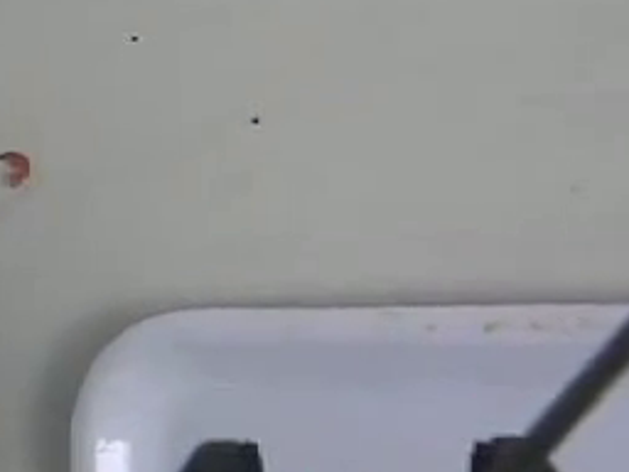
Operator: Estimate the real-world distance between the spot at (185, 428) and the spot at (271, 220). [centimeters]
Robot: approx. 5.1 centimeters
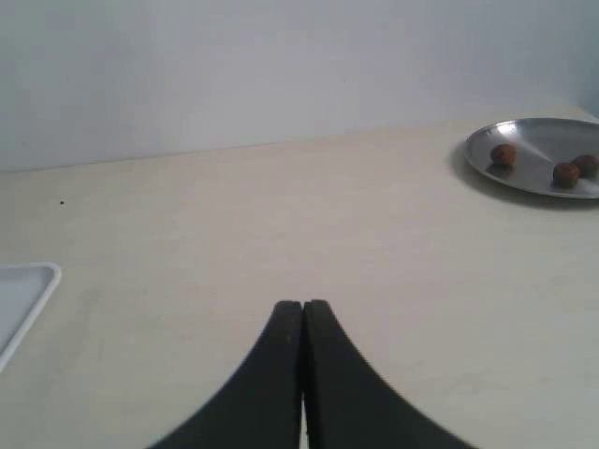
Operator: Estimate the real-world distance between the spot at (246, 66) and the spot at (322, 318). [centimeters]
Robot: approx. 56.8 centimeters
